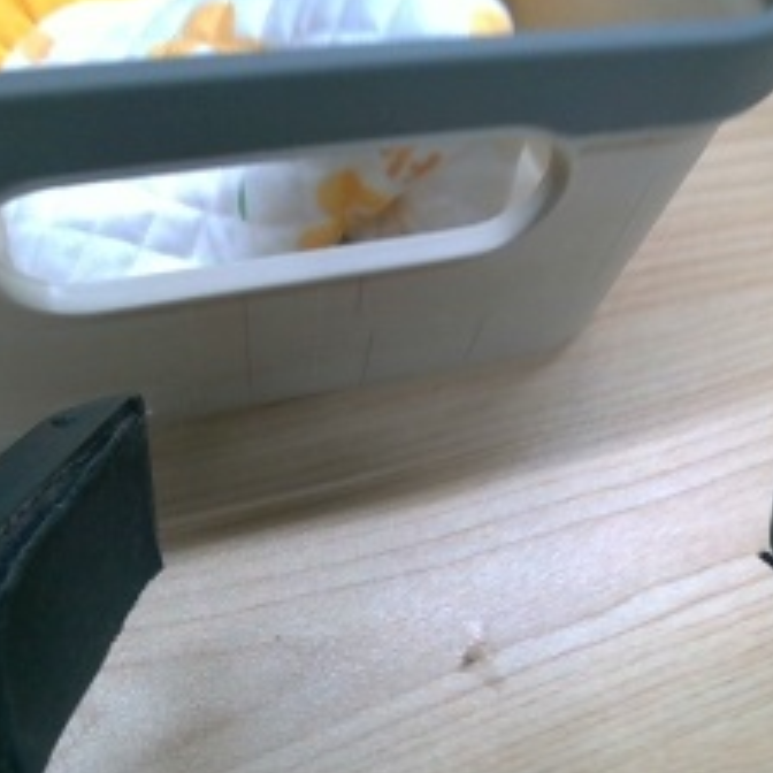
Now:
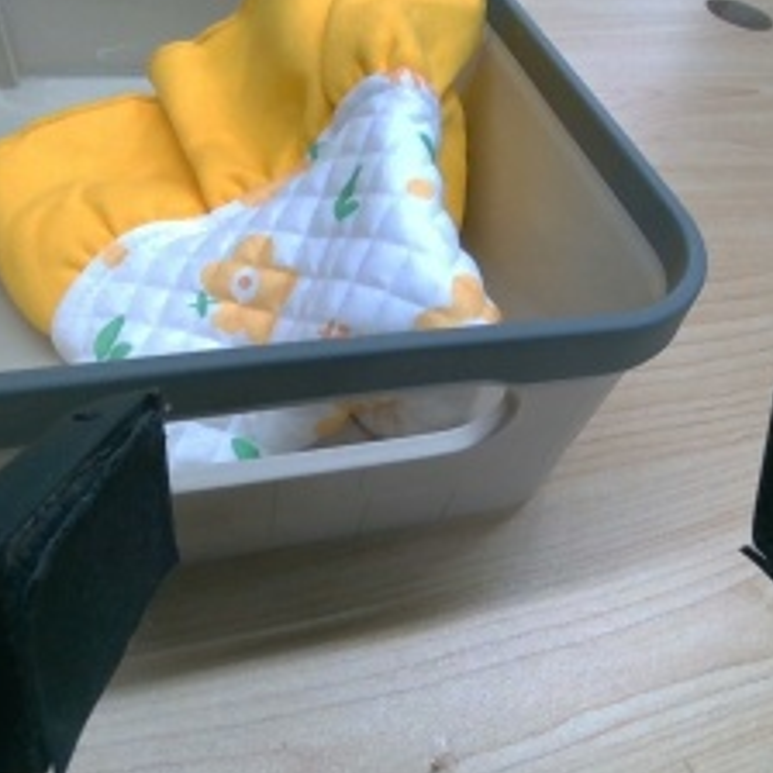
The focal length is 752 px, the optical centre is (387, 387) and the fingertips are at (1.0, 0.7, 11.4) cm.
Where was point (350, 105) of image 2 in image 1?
out of view
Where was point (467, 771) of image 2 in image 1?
[509, 661]
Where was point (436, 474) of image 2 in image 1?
[458, 294]
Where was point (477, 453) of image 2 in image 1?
[513, 258]
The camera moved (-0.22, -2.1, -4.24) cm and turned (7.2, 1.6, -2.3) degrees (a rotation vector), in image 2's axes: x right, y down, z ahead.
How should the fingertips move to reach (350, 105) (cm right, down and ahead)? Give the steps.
Match in image 1: out of view, so can't triangulate
Depth ~ 20.6 cm
Right of the camera = (x - centre x) * depth / focal length = (350 - 387) * 20.6 / 752 = -1.0 cm
Down from the camera = (y - centre y) * depth / focal length = (105 - 387) * 20.6 / 752 = -7.7 cm
Offset = (right, down, depth) - fingertips = (-1.0, -7.7, 20.6) - (1.0, 0.7, 11.4) = (-2.0, -8.4, 9.2) cm
Between the fingers? no
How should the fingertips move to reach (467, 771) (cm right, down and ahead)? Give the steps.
Match in image 1: (509, 661)
Lens distortion: small
Without the rotation = (509, 661) rotated by (-7.2, -1.6, 2.3) degrees = (480, 777)
Disparity in x = 480 - 467 = 13 px
Pixels from centre = 480 - 387 = 93 px
Depth = (focal length * move right - pixels from centre * move ahead) / disparity = (752 * (-0.22) - 93 * (-4.24)) / 13 = (-165.44 - (-394.32)) / 13 = 228.88 / 13 = 17.6 cm
Right of the camera = (x - centre x) * depth / focal length = (467 - 387) * 17.6 / 752 = 1.9 cm
Down from the camera = (y - centre y) * depth / focal length = (771 - 387) * 17.6 / 752 = 9.0 cm
Offset = (right, down, depth) - fingertips = (1.9, 9.0, 17.6) - (1.0, 0.7, 11.4) = (0.9, 8.3, 6.2) cm
Between the fingers? no
